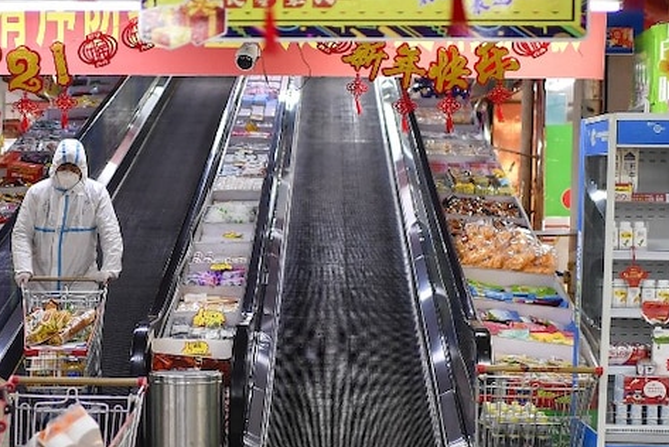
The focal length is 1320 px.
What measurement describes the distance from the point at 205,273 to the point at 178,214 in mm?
3017

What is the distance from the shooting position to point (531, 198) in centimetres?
2228

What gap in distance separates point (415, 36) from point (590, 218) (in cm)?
207

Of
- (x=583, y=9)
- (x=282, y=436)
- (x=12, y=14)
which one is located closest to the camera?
(x=583, y=9)

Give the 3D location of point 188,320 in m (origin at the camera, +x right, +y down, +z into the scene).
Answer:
(-1.22, 0.81, 11.06)

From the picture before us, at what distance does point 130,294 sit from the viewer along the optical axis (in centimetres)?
1280

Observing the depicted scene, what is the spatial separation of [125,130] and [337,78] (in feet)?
18.2

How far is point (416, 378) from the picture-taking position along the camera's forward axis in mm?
11028

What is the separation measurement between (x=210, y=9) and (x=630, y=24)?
7.49 meters

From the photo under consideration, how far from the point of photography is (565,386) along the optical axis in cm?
769

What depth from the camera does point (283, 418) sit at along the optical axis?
10223 millimetres

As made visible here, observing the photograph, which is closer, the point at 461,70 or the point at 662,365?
the point at 662,365

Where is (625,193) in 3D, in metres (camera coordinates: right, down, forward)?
(1.62, -0.17, 7.53)

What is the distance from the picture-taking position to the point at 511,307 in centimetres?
1231

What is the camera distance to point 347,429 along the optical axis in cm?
1007

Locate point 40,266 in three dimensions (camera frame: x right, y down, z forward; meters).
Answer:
(-2.27, 0.34, 10.09)

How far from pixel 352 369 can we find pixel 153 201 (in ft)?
17.3

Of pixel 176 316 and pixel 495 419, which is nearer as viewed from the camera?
pixel 495 419

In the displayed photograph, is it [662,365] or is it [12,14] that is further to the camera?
[12,14]

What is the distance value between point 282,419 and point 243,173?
248 inches

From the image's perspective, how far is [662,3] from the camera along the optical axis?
41.8 ft

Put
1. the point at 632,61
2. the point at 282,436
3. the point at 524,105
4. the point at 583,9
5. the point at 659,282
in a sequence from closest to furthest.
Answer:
the point at 583,9 < the point at 659,282 < the point at 282,436 < the point at 632,61 < the point at 524,105

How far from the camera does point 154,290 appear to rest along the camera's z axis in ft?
42.5
